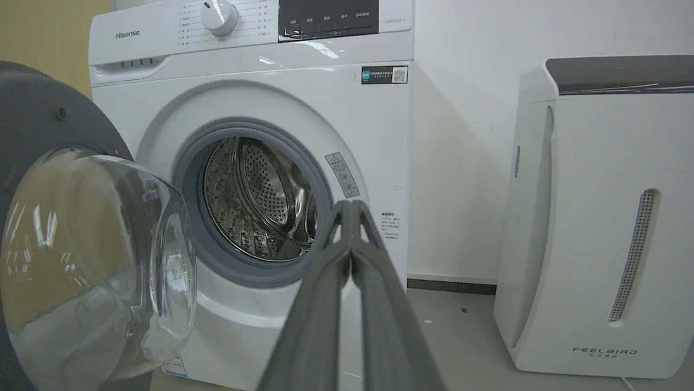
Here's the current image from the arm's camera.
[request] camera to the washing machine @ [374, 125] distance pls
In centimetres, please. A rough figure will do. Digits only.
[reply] 40
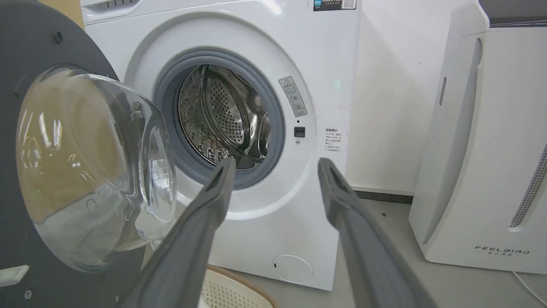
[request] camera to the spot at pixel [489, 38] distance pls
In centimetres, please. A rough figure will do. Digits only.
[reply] 41
